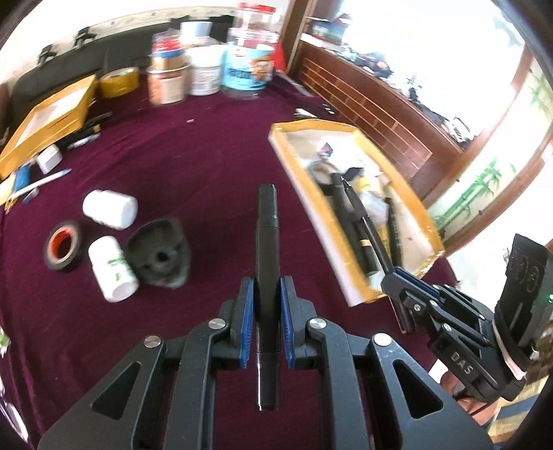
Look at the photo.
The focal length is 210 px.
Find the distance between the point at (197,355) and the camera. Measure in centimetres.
approx. 6.0 cm
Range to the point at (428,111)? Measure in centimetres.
approx. 59.3 cm
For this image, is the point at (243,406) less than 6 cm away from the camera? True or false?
false
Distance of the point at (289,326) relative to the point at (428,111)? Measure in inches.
approx. 39.1 in
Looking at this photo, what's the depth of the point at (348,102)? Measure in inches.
approx. 35.0 in
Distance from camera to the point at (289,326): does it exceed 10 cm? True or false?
false
